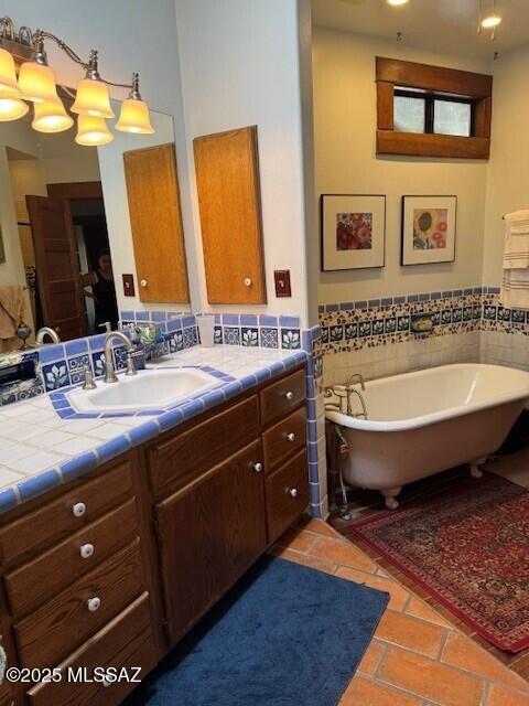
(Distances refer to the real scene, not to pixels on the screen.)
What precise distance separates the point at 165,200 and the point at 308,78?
2.75 ft

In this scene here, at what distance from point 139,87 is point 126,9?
299 millimetres

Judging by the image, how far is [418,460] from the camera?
2.55 m

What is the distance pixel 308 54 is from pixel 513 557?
2.41 m

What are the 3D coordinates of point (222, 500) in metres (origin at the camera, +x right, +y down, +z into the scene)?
(-0.15, 0.54, 1.71)

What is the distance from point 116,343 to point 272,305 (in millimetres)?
750

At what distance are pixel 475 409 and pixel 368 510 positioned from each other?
80 cm

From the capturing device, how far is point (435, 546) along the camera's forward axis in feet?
7.38

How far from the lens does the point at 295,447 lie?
2.19 m

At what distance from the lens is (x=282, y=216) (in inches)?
84.7

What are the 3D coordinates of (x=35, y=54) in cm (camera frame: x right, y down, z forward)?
(-75, -98, 155)

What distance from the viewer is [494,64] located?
3236mm

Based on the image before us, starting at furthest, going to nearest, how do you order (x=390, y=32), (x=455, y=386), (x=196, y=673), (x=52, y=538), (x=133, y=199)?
(x=455, y=386) → (x=390, y=32) → (x=133, y=199) → (x=196, y=673) → (x=52, y=538)

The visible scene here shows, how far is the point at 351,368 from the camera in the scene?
10.2 ft

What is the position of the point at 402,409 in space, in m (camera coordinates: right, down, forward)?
(0.93, 0.38, 3.16)

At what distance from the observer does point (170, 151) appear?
7.47 ft

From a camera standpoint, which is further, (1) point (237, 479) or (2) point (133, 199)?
(2) point (133, 199)

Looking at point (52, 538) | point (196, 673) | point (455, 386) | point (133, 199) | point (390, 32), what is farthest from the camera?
point (455, 386)

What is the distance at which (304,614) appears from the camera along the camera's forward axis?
5.88ft

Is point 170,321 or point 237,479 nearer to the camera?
point 237,479

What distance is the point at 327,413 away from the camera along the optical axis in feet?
8.13

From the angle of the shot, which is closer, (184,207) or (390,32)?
(184,207)

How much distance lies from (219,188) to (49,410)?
1.31 metres
